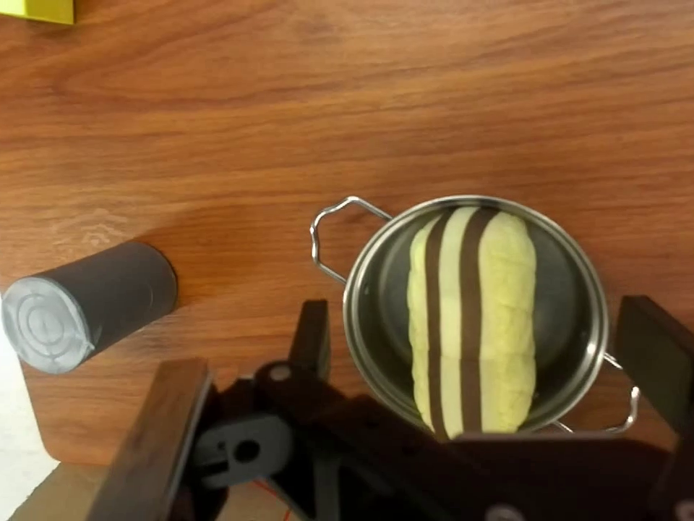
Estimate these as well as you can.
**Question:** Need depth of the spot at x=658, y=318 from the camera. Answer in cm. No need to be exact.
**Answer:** 14 centimeters.

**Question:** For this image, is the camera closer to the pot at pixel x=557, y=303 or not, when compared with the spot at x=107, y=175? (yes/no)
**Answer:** Yes.

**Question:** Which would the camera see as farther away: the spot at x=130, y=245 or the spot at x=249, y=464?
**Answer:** The spot at x=130, y=245.

